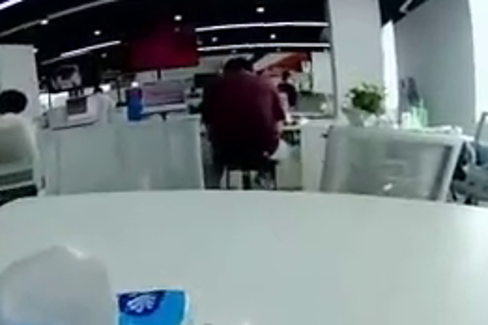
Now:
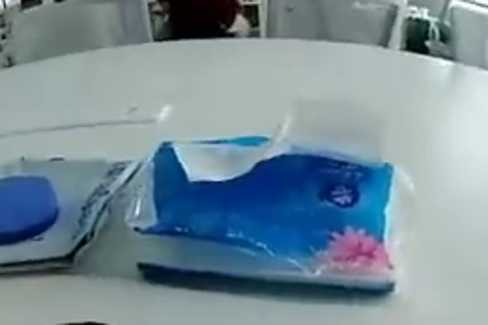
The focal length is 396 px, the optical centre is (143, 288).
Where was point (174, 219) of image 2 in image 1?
out of view
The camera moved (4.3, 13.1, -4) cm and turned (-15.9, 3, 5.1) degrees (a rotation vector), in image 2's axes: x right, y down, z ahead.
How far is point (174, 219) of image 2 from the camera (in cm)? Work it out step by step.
In image 1: out of view, so can't triangulate
Estimated depth ≈ 20.0 cm
